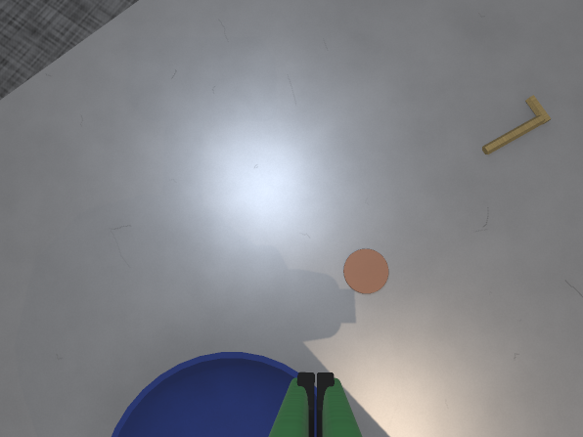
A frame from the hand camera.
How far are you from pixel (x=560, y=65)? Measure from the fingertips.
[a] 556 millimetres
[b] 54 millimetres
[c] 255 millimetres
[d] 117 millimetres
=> c
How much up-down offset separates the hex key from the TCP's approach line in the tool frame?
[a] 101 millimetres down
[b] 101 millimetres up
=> b
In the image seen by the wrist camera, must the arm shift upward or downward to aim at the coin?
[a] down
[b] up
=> b
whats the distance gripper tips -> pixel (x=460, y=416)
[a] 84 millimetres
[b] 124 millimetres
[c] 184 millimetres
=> b
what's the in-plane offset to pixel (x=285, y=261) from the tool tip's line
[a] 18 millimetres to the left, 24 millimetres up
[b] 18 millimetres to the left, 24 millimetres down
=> a
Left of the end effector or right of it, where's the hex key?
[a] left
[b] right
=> b
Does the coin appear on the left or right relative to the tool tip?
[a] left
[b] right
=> b
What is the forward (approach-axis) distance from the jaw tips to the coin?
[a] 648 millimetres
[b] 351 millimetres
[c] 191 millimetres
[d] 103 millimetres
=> d
